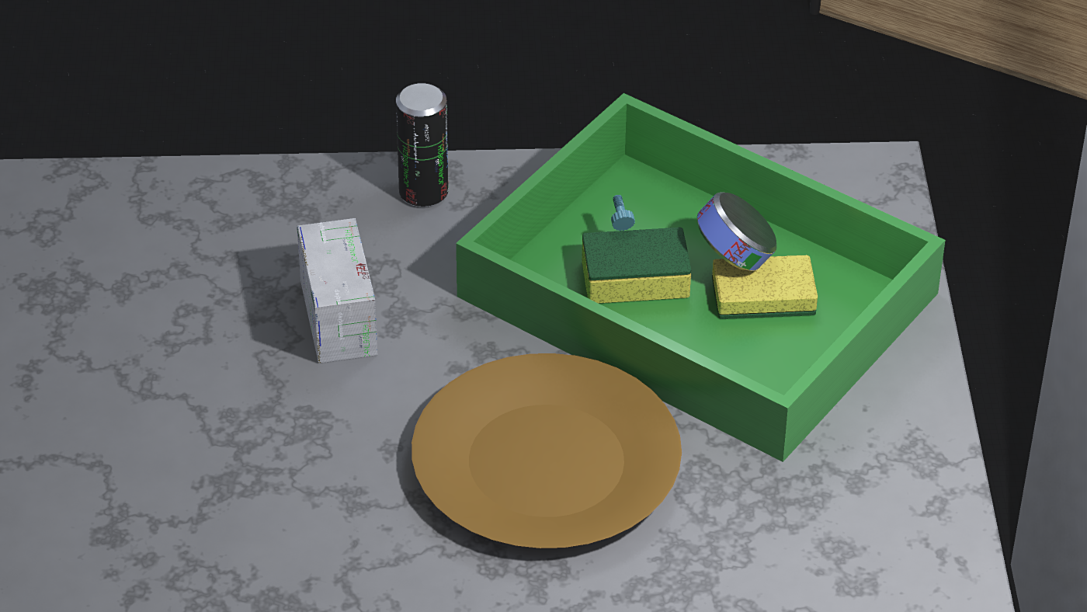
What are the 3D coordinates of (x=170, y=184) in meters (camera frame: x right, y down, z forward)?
(-0.403, -0.131, 3.185)

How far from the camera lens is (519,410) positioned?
2.93 metres

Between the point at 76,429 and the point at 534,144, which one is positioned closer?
the point at 76,429

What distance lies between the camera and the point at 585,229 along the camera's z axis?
3.13 m

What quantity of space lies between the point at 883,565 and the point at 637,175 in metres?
0.60

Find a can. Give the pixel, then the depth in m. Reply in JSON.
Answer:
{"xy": [737, 231], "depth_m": 2.993}

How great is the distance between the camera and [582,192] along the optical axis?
10.417 feet

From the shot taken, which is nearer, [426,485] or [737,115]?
[426,485]

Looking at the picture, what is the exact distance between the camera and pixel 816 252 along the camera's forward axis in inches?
122.38

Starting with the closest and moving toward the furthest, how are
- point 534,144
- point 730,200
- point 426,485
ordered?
point 426,485, point 730,200, point 534,144

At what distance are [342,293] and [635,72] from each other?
160.1 cm

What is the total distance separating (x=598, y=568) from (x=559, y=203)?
0.50m

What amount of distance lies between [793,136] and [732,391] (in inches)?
60.63

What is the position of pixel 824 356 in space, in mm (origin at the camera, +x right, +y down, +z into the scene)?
(276, 50, 2891)

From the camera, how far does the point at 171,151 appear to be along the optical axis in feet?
14.21

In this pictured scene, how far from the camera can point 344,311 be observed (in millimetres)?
2944

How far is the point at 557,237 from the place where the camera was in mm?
3123

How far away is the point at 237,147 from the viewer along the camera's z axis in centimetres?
433.9
